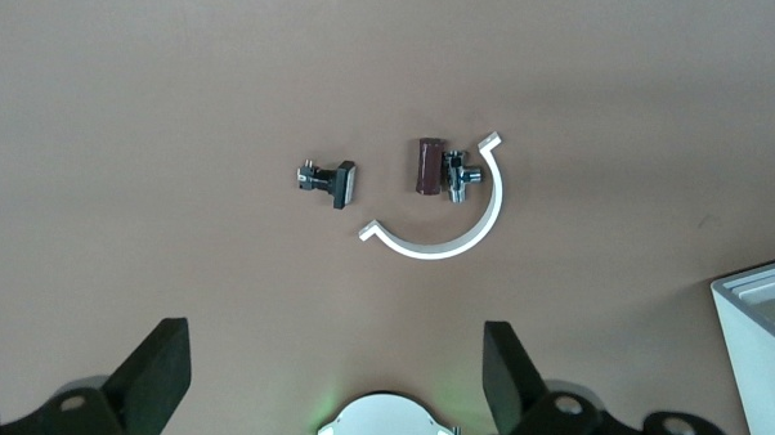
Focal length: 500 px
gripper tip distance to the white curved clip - 44.4 centimeters
